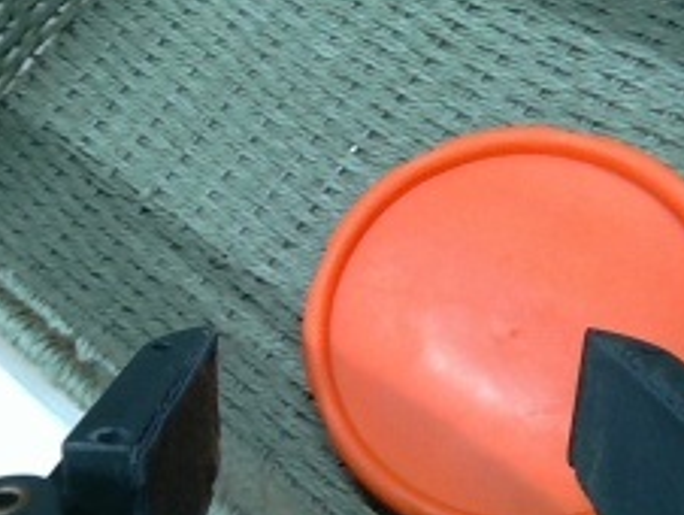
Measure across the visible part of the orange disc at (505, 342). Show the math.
Physical span ≈ 15.0 cm
Opposite edges: (362, 484), (676, 176)
Span in pixels = √((676 − 362)² + (484 − 176)²) = 440 px
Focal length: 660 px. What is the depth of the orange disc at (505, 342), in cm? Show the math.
Distance from the camera = focal length × physical span / span in pixels = 660 × 15.0 / 440 = 22.5 cm
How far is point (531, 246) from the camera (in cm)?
23.7
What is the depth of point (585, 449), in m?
0.100
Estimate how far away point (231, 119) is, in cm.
31.0
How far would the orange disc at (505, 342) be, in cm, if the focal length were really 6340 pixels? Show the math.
Distance from the camera = focal length × physical span / span in pixels = 6340 × 15.0 / 440 = 216.1 cm
